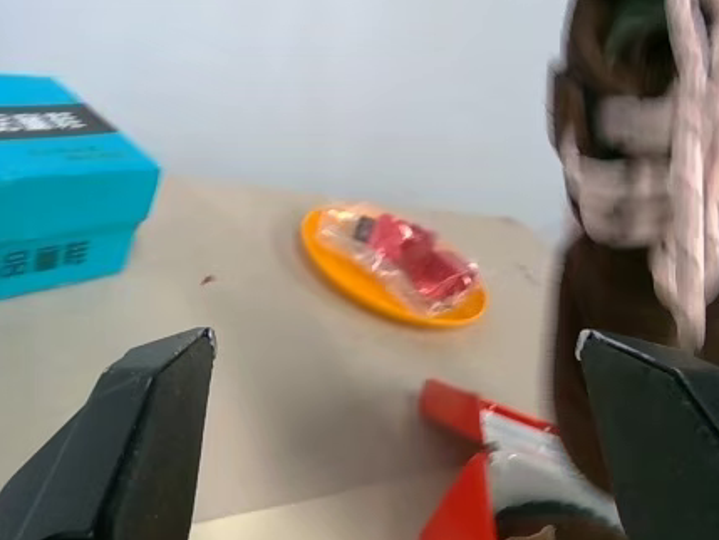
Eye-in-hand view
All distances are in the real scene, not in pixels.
(1) Let me check the distance from point x=522, y=446 to point x=47, y=131.
Solution: about 13 inches
(2) Which is the more faraway one, point x=47, y=131 or point x=522, y=446?
Solution: point x=47, y=131
(3) Please determine how far apart point x=31, y=272 and point x=69, y=502 are.
Solution: about 15 inches
